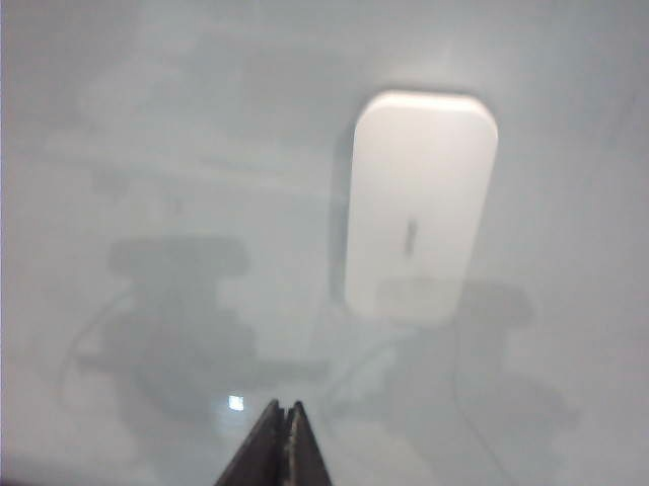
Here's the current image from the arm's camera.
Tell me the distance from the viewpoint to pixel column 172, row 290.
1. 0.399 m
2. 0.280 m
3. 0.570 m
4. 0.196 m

2

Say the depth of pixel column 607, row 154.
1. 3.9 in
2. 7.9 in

2

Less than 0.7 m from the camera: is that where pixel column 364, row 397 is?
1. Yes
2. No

1

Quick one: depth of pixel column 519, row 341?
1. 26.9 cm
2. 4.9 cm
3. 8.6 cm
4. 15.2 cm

1

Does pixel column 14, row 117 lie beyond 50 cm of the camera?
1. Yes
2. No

2

